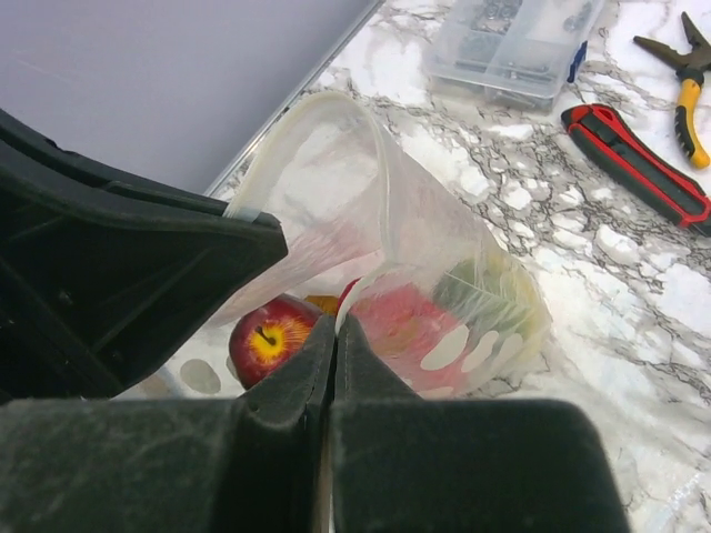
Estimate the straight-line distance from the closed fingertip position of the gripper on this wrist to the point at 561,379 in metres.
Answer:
0.256

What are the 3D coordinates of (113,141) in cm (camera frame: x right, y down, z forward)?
(-26.0, -13.5, 45.8)

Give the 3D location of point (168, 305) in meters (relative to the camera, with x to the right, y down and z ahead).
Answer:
(-0.065, 0.013, 0.149)

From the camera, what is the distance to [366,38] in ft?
1.722

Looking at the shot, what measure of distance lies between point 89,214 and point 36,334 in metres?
0.034

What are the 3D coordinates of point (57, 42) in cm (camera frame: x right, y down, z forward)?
(-26.4, -19.8, 37.8)

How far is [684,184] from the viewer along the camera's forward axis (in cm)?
33.5

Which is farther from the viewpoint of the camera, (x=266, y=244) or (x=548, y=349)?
(x=548, y=349)

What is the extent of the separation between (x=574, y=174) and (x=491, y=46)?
0.150 meters

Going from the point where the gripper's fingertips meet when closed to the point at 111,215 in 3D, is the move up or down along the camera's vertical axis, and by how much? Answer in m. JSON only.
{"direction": "up", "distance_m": 0.034}

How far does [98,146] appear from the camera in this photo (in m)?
0.449

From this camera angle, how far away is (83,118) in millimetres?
426

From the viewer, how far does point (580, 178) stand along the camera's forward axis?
0.381 meters

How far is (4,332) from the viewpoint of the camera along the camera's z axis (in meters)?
0.105

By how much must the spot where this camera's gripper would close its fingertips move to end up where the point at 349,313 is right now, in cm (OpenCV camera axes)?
(0.3, -0.5, -0.5)

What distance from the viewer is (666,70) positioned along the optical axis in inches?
15.19

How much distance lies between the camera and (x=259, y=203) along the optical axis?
0.165 m

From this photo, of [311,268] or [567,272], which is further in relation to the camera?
[567,272]

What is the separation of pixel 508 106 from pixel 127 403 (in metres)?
0.460

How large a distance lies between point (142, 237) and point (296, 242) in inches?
3.09

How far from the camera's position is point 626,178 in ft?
1.170

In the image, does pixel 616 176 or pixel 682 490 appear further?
pixel 616 176

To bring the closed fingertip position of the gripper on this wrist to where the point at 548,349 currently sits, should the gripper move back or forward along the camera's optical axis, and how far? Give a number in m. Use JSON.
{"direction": "forward", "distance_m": 0.196}

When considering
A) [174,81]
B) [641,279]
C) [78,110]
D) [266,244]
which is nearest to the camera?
[266,244]

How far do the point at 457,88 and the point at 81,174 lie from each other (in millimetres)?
413

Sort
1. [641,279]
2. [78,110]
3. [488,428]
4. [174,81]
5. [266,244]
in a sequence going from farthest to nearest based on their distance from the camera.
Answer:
[174,81] → [78,110] → [641,279] → [266,244] → [488,428]

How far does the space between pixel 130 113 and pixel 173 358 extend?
0.860ft
